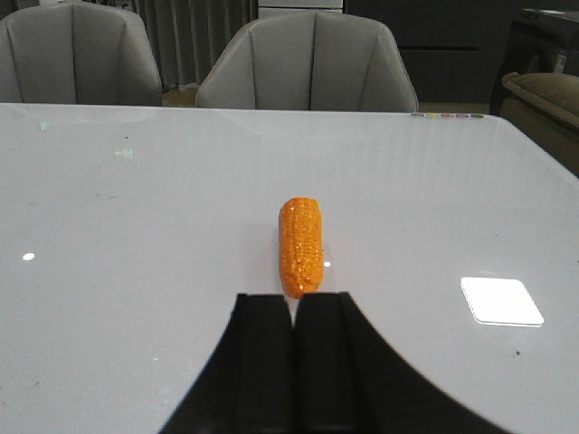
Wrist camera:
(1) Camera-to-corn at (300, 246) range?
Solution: 0.39 meters.
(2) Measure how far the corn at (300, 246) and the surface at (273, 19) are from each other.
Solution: 0.76 meters.
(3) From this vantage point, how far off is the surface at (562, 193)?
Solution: 0.58 meters.
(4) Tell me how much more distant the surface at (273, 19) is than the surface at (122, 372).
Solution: 0.68 meters.
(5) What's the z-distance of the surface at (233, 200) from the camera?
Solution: 0.55 meters.
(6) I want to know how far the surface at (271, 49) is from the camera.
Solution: 1.00 meters.
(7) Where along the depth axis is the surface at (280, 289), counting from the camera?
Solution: 0.40 meters.
